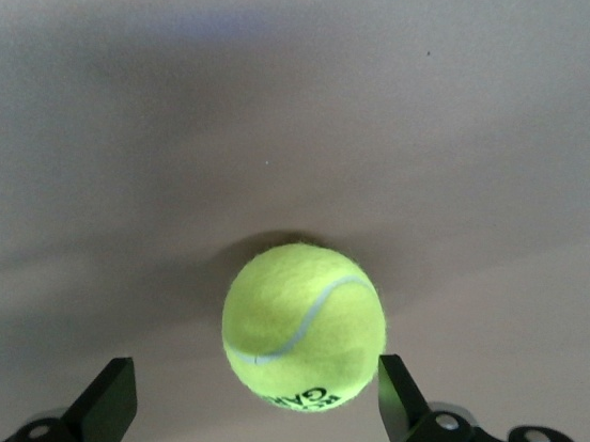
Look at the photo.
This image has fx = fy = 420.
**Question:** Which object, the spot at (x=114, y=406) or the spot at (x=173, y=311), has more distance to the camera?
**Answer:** The spot at (x=173, y=311).

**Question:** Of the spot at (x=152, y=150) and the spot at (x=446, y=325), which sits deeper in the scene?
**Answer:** The spot at (x=446, y=325).

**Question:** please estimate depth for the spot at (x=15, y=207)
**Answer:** 16.8 cm.

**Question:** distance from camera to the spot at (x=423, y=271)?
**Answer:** 20.4 cm.

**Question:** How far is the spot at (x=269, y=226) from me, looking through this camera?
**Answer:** 18.4 cm.

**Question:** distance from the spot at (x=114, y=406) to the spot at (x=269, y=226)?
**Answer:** 9.1 cm.

